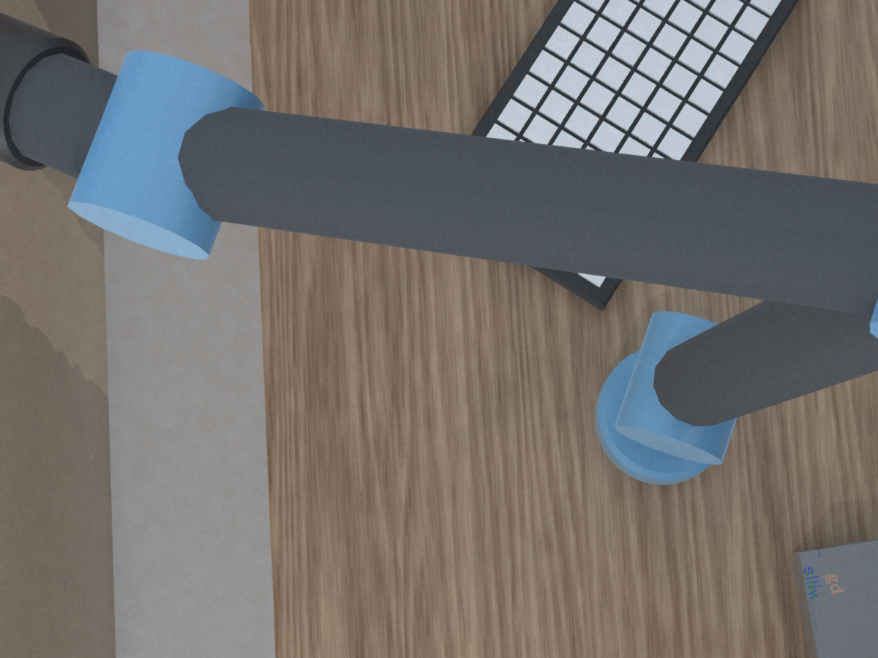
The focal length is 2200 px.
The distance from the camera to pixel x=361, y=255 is 1.39 m.
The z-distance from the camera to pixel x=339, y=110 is 1.40 m.
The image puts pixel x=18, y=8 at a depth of 1.80 m.
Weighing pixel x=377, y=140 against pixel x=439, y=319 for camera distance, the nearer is pixel x=377, y=140.
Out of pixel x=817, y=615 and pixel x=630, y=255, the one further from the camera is pixel x=817, y=615.
